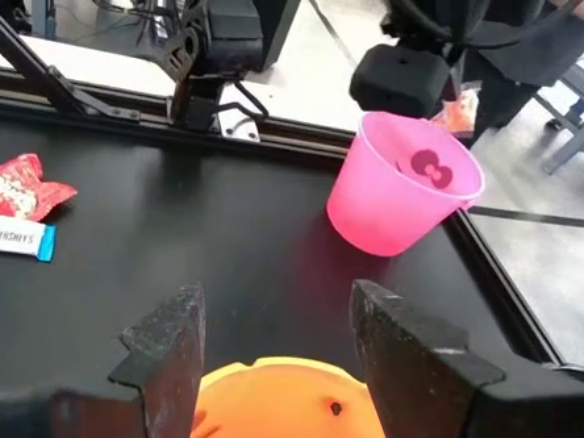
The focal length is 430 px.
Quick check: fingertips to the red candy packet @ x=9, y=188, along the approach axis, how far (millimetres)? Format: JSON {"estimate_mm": 280}
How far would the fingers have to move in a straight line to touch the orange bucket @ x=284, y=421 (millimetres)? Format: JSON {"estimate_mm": 164}
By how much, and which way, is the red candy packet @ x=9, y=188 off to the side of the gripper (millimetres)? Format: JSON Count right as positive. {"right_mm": -215}
